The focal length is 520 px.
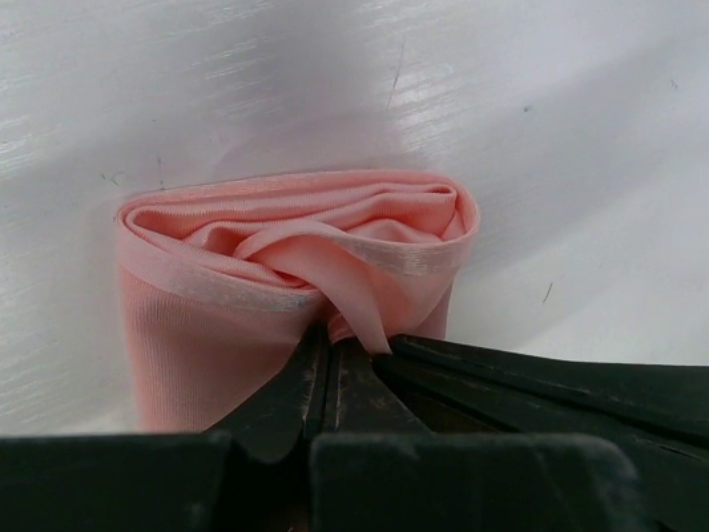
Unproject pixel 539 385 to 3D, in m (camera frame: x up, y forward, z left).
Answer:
(-0.023, 0.099, -0.035)

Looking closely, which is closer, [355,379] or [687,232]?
[355,379]

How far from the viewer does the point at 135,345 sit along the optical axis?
12.7cm

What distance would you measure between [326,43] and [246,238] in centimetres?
4.7

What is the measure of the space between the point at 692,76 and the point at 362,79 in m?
0.123

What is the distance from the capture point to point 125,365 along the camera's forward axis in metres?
0.129

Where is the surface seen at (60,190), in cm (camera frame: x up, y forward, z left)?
(1.5, 10.4, 5.9)

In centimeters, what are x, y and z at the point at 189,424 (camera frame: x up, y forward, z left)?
(-4.5, 14.4, 4.6)

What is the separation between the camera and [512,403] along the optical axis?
0.097 m

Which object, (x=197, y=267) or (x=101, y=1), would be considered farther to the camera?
(x=197, y=267)

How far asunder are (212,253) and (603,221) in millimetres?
142

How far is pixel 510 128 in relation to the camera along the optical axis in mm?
147

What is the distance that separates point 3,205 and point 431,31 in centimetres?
9.9

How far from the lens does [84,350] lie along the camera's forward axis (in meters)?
0.122

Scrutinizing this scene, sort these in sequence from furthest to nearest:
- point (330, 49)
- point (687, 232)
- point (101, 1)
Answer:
1. point (687, 232)
2. point (330, 49)
3. point (101, 1)

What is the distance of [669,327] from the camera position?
25.7 centimetres

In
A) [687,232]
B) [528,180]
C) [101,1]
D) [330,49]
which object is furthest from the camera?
[687,232]

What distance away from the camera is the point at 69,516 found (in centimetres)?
3.0

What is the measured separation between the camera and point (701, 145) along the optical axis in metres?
0.194

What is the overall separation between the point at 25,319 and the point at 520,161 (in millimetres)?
136

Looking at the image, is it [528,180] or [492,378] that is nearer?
[492,378]

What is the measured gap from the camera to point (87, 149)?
0.336 feet
